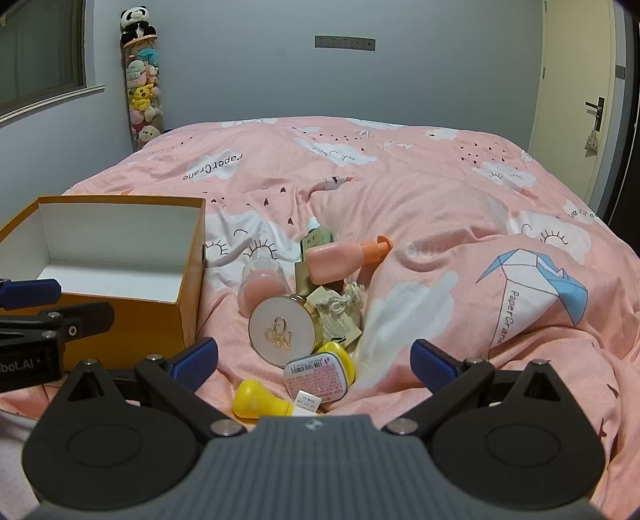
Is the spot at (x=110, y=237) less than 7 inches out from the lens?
No.

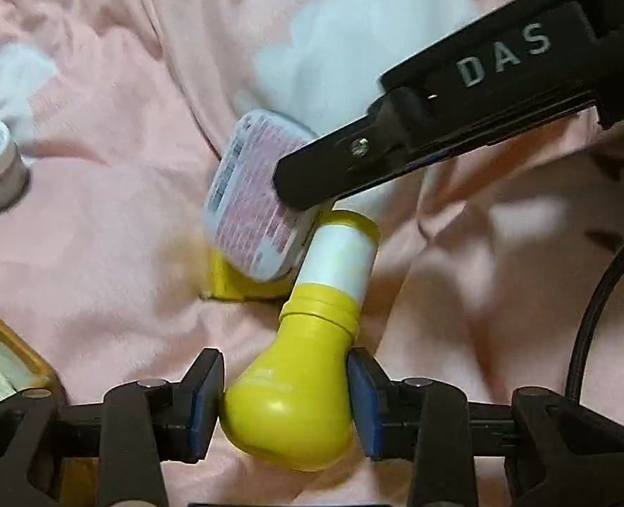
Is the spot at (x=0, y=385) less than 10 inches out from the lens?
Yes.

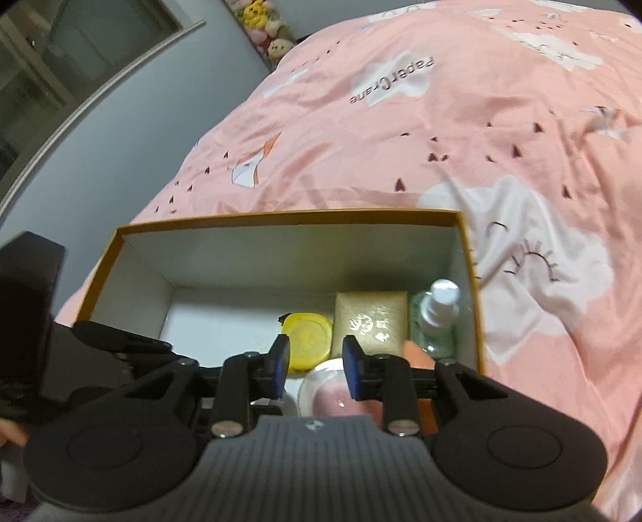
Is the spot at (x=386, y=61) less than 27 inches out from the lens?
Yes.

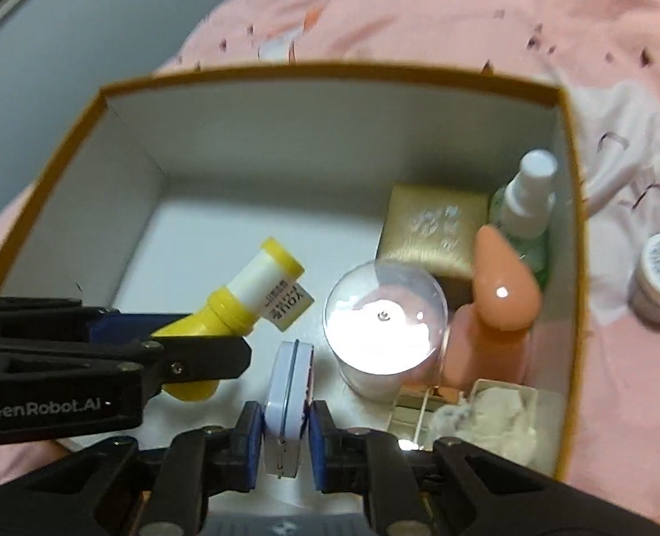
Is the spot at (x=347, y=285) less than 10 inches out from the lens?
Yes.

